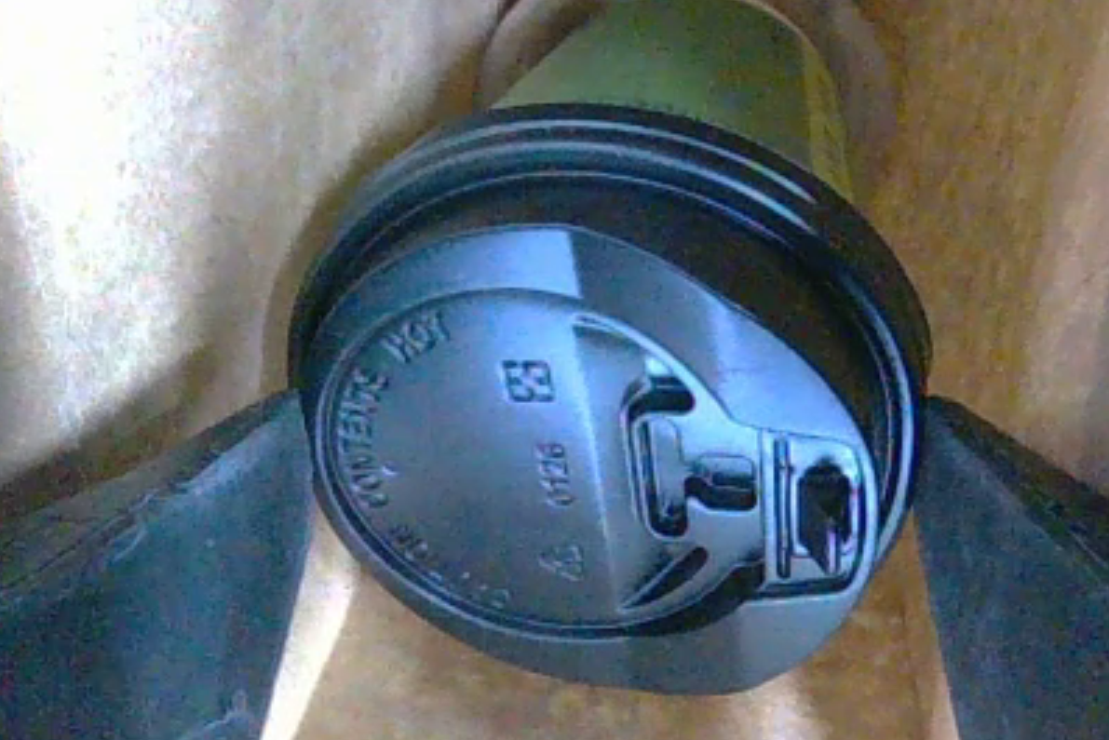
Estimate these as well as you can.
> I'd like to know the width of the black lid. I need it in cm.
around 7.8 centimetres
> At what distance from the camera does the black lid appear (cm)?
around 12.6 centimetres
